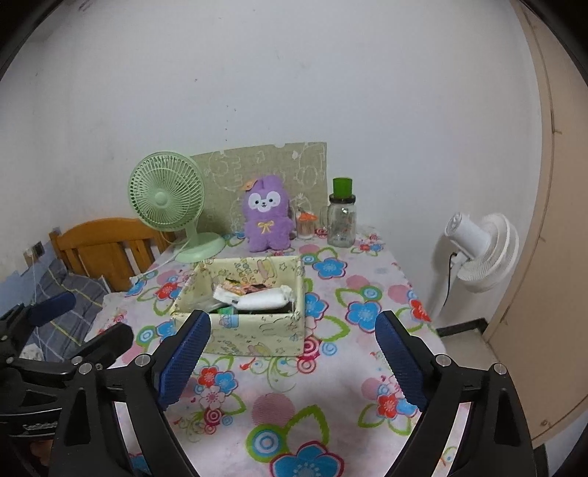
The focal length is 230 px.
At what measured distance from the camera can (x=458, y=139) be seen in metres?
0.562

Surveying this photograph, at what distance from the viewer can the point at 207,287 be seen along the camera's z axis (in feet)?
1.370

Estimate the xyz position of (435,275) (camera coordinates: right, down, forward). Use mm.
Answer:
(615, 104, 830)

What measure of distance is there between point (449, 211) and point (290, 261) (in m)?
0.677

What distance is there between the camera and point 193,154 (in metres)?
0.635

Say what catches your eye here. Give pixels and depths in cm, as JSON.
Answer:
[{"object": "purple plush rabbit", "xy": [266, 220], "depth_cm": 61.1}, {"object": "white floor fan", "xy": [478, 250], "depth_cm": 54.6}, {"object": "white soft pack", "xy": [263, 299], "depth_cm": 32.1}, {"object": "yellow cartoon-print box", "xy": [257, 339], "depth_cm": 30.4}]

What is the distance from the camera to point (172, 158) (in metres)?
0.446

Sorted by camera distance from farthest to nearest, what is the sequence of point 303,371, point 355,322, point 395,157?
point 395,157, point 355,322, point 303,371

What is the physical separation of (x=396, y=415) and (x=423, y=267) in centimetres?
73.1

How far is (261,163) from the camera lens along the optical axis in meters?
0.654

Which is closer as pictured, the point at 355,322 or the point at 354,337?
the point at 354,337

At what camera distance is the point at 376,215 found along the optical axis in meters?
0.722

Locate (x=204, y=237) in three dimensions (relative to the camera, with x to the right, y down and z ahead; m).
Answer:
(-0.288, -0.043, 0.700)

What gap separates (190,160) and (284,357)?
46.7 centimetres

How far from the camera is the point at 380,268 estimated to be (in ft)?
1.707

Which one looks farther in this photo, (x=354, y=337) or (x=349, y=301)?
(x=349, y=301)

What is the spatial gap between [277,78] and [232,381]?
2.424 feet

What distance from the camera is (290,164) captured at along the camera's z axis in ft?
2.142
